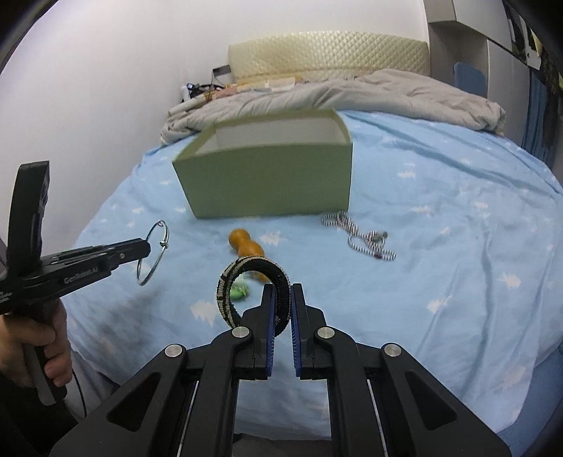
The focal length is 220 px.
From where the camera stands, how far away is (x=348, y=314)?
0.616ft

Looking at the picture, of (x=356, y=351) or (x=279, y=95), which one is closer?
(x=356, y=351)

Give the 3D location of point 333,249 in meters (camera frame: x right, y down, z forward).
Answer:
(0.065, 0.017, 0.252)

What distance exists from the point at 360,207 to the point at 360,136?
0.28 meters

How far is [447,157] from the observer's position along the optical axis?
14.32 inches

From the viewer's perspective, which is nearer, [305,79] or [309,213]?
[309,213]

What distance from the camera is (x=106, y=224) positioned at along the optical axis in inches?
15.76

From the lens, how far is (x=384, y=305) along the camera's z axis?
18.7 cm

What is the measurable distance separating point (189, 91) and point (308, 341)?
2039 millimetres

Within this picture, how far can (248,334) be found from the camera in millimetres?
75

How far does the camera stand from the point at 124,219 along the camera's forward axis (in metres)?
0.39

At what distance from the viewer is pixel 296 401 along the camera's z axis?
0.14 metres

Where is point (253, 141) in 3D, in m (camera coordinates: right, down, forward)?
(-0.052, -0.188, 0.405)

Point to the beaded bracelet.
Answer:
(225,281)

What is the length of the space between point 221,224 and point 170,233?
0.305 feet

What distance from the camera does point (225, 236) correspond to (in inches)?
11.68

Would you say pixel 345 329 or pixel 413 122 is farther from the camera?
pixel 413 122

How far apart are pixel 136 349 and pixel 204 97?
178.4 centimetres
